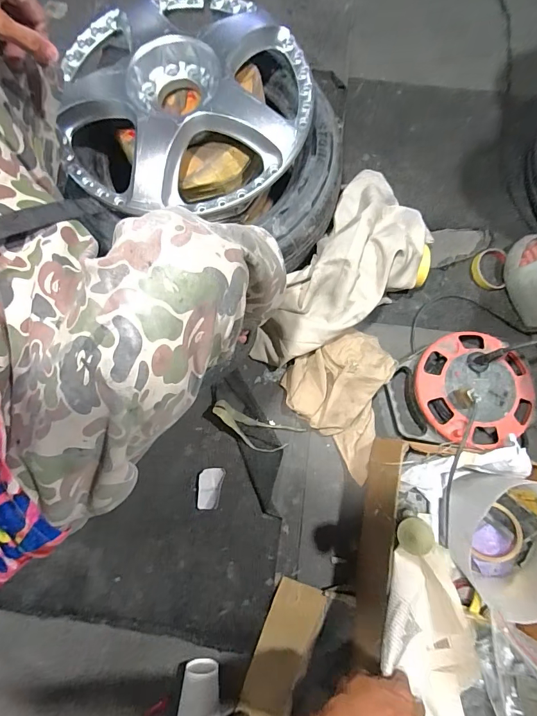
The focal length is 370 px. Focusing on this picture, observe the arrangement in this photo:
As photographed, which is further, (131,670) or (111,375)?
(131,670)

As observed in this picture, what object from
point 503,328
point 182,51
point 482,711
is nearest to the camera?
point 482,711

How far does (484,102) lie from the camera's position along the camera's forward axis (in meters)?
0.848

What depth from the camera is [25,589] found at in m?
0.669

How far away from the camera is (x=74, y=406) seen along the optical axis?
30.0 centimetres

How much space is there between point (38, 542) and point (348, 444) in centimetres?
50.3

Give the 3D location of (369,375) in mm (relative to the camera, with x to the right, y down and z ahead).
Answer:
(182, 31, 670)

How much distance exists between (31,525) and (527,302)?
847mm

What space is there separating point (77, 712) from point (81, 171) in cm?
90.0

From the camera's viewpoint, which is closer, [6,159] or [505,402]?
[6,159]

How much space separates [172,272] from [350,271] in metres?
0.429

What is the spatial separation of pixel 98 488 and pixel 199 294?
0.213m

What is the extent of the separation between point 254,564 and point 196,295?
576 millimetres

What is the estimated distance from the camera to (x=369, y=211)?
2.159 feet

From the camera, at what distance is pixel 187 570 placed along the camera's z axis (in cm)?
67.6

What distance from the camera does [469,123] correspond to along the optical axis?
84.4 centimetres

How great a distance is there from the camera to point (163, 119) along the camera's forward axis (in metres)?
0.563

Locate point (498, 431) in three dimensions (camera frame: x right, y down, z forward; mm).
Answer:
(387, 121, 629)

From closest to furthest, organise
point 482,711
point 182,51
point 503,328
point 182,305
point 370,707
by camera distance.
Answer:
point 182,305
point 370,707
point 482,711
point 182,51
point 503,328

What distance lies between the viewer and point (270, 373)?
0.733 meters

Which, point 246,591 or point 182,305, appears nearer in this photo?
point 182,305

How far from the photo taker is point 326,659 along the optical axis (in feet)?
2.217

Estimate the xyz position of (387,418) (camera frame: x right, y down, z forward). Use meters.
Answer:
(0.234, 0.117, 0.736)
